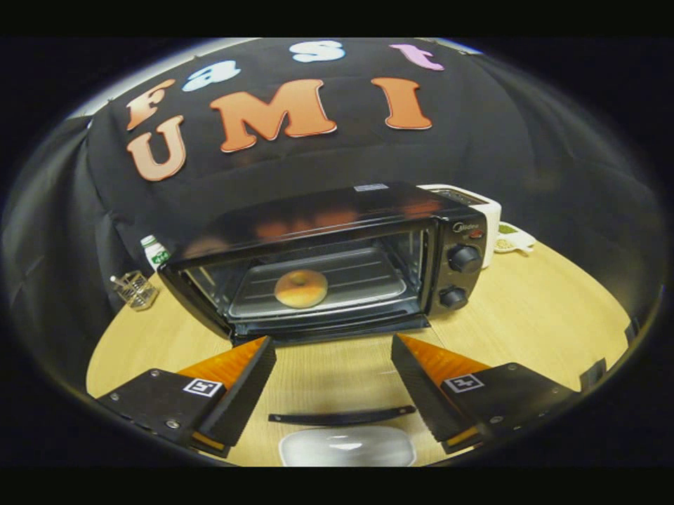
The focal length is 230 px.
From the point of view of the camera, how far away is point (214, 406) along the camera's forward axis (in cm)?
5.8

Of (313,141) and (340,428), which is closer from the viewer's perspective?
(340,428)

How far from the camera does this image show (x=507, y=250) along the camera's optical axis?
42.3 cm

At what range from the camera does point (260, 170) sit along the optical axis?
2.487 ft

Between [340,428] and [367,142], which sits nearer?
[340,428]

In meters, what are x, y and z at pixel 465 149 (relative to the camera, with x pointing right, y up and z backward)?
(0.502, 0.470, -0.709)

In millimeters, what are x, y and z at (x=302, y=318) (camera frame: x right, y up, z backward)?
(-42, -92, -269)

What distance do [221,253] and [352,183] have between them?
0.671 m

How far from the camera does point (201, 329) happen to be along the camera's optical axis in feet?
1.166

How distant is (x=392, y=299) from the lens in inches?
10.46

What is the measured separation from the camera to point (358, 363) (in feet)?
0.803

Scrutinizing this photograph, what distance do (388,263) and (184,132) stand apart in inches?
36.97

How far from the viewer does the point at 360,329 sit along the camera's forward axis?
27.5 cm

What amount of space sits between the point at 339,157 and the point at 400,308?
0.664 metres

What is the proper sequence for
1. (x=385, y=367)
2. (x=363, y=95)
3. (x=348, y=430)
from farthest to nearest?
(x=363, y=95) → (x=385, y=367) → (x=348, y=430)

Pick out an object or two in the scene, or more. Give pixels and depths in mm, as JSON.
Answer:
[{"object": "toaster oven", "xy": [326, 259], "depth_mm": 397}, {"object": "bagel", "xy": [300, 287], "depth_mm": 283}]

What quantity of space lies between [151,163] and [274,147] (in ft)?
1.943

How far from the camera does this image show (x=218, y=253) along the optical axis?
0.216 metres
